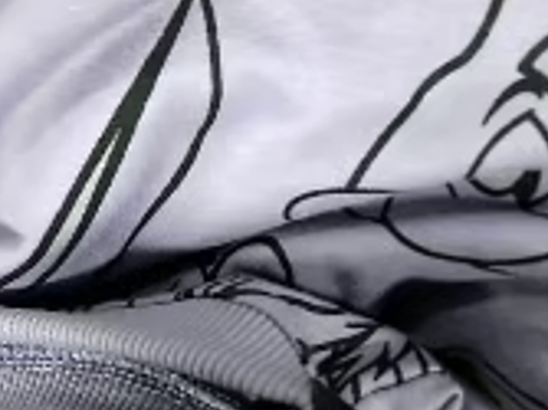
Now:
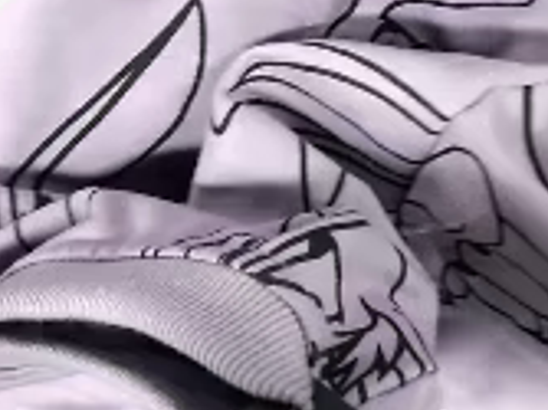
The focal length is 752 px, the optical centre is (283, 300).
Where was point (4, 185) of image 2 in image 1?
out of view
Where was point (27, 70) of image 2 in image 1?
out of view
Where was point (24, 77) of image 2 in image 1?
out of view
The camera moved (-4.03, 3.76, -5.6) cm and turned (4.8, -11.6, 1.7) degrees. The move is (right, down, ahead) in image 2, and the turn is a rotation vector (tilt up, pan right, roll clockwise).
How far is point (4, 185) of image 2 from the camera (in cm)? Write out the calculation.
Same point in image 1: out of view, so can't triangulate
Depth by eye ≈ 24.4 cm
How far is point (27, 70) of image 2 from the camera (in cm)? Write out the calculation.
Same point in image 1: out of view, so can't triangulate
Depth by eye ≈ 22.9 cm
